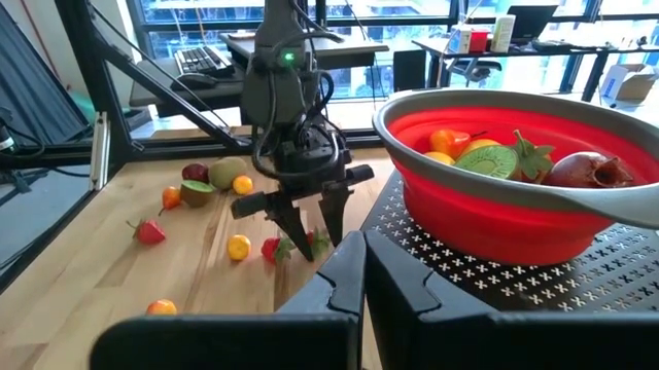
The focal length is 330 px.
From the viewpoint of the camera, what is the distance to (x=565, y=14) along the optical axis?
3.472 meters

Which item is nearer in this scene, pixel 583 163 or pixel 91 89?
pixel 583 163

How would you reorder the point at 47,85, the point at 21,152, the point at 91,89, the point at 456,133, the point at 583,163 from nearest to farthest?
the point at 583,163
the point at 456,133
the point at 91,89
the point at 21,152
the point at 47,85

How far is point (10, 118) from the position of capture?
2.246 metres

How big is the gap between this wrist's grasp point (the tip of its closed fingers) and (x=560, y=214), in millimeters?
120

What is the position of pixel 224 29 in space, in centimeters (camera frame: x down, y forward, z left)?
(-156.1, 332.1, 111.4)

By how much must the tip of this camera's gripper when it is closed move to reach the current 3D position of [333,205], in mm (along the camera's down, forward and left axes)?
(7, 314, 14)

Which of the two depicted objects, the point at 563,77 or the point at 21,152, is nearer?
the point at 21,152

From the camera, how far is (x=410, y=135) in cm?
30.2

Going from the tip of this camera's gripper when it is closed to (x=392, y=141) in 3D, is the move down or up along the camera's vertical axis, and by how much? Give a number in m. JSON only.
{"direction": "up", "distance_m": 0.046}

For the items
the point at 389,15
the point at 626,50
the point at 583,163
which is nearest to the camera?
the point at 583,163

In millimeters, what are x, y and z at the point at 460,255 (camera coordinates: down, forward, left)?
(51, 238, -89)

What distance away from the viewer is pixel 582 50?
2292 millimetres

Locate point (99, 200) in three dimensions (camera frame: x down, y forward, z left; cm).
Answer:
(2.7, 55.8, 40.0)

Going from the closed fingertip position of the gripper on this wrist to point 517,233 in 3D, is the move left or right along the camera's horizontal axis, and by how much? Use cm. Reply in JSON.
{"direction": "right", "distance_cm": 9.4}

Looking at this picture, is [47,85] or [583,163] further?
[47,85]

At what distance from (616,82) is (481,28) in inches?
94.33

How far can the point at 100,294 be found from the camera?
1.255 ft

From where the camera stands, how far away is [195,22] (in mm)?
3297

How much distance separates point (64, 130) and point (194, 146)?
2.911 metres

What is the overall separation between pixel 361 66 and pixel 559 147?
892mm

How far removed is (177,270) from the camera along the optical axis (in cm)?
41.5

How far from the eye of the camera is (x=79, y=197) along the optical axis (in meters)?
0.568

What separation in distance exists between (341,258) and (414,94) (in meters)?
0.258

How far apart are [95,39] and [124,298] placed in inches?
17.94

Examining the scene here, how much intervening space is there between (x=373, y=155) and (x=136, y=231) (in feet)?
1.471

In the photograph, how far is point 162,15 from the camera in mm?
3265
